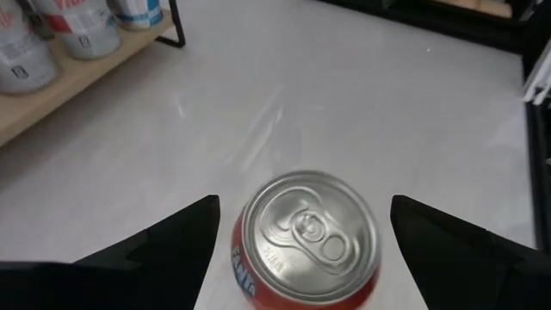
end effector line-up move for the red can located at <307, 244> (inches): right by 0.0 and down by 0.5
